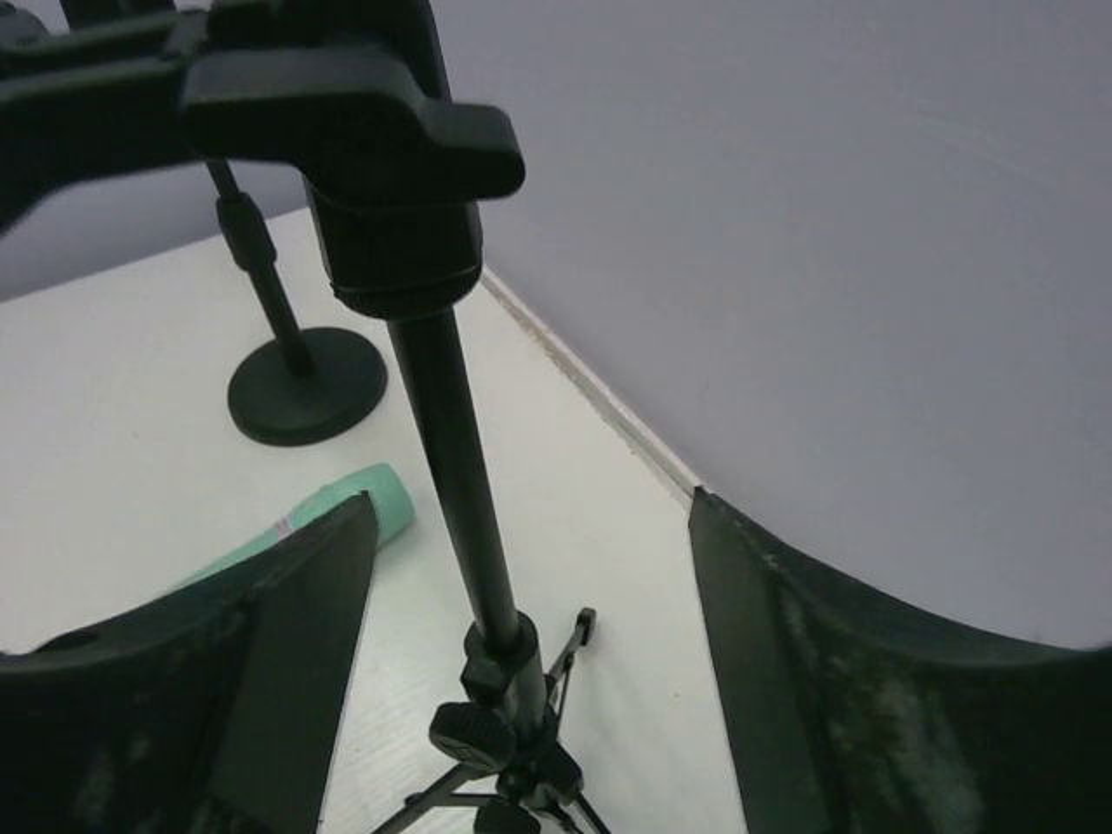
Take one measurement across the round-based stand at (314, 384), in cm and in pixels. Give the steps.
Real span ≈ 10.5 cm
Endpoints: (232, 412), (382, 362)
Apparent span = √((382 − 232)² + (412 − 362)²) = 158 px
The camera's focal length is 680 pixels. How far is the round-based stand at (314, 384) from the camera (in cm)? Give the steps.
Distance = focal length × real span / apparent span = 680 × 10.5 / 158 = 45.2 cm
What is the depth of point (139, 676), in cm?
6.6
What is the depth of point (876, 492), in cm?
29.7
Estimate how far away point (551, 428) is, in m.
0.453
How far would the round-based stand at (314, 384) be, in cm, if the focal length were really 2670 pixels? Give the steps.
Distance = focal length × real span / apparent span = 2670 × 10.5 / 158 = 177.4 cm
